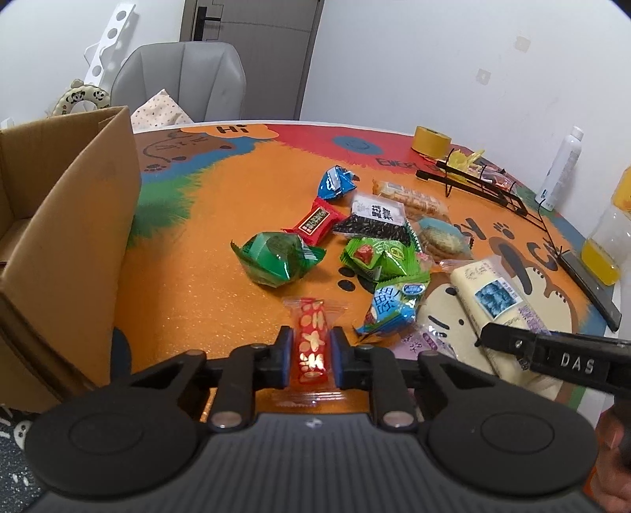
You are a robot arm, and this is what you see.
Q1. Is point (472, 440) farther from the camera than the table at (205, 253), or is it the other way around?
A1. the table at (205, 253)

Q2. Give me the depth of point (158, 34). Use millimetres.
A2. 1132 mm

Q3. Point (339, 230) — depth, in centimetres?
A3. 24.5 cm

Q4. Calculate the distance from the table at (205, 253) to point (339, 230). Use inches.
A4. 4.4 in

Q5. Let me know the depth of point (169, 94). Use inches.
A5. 31.2 in

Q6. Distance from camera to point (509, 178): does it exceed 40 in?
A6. nope

